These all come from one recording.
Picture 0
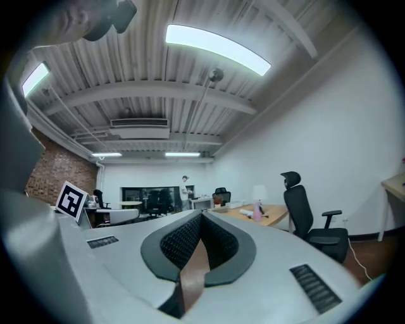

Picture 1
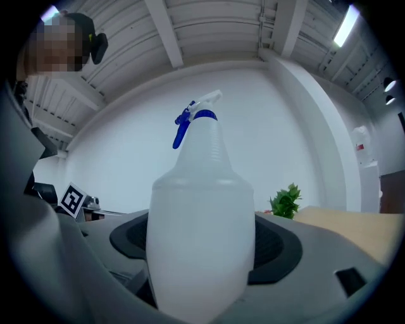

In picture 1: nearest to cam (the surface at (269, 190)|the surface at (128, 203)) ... the surface at (269, 190)
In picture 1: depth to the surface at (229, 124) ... 4 ft
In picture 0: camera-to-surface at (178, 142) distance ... 14 ft
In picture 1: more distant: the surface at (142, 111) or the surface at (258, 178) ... the surface at (142, 111)
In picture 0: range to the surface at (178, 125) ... 13 ft
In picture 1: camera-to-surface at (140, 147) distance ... 4 ft
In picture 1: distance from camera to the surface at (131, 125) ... 5 ft
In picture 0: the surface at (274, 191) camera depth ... 8 ft
